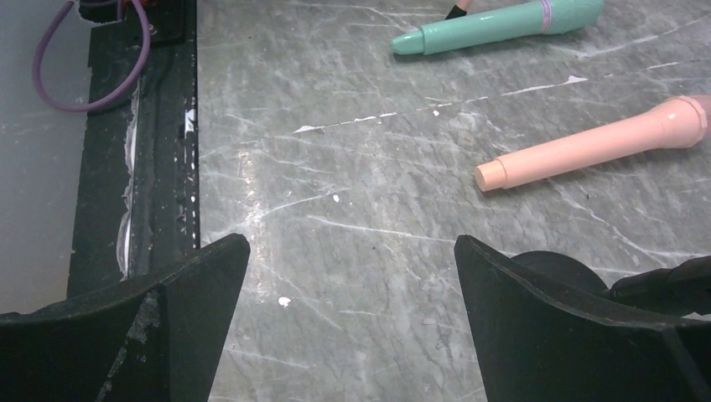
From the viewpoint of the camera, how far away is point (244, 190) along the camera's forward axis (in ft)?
1.187

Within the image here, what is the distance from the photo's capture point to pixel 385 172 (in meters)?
0.364

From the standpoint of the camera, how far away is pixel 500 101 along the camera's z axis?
1.290 ft

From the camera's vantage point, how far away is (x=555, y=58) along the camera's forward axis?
41.4cm

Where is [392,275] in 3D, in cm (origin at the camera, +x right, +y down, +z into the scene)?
(2.7, 6.8, 32.4)

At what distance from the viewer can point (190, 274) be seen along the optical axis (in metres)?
0.103

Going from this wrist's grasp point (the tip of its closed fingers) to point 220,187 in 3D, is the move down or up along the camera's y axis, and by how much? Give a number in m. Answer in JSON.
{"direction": "up", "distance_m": 0.031}

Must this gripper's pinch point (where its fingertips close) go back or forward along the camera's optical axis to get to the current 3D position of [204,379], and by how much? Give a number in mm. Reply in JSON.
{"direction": "back", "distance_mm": 36}

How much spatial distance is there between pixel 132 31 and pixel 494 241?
1.594 ft

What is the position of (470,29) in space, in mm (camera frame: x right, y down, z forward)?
(119, -186, 398)

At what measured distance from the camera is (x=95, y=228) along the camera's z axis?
0.347 metres

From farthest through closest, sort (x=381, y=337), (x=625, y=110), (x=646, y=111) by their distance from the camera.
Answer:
(x=625, y=110) > (x=646, y=111) > (x=381, y=337)

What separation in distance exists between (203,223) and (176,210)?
1.23 inches

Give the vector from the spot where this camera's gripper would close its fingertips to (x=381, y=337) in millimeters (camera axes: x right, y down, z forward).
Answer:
(22, 97, 156)

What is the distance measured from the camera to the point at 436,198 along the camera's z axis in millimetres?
352

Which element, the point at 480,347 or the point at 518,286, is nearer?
the point at 518,286

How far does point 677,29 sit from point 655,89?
100mm

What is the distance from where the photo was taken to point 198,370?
10.8 centimetres

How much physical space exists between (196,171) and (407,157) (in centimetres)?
21.6

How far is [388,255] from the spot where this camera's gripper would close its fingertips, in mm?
187

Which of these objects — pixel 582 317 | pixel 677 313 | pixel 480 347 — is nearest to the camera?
pixel 582 317

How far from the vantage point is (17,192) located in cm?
36.5

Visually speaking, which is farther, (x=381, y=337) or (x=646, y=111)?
(x=646, y=111)

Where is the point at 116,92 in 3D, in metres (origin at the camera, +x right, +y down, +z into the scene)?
(-0.273, -0.119, 0.402)

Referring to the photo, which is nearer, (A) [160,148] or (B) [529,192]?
(B) [529,192]

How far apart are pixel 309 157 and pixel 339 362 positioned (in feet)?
0.644

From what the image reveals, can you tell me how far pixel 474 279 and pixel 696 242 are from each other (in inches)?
13.09
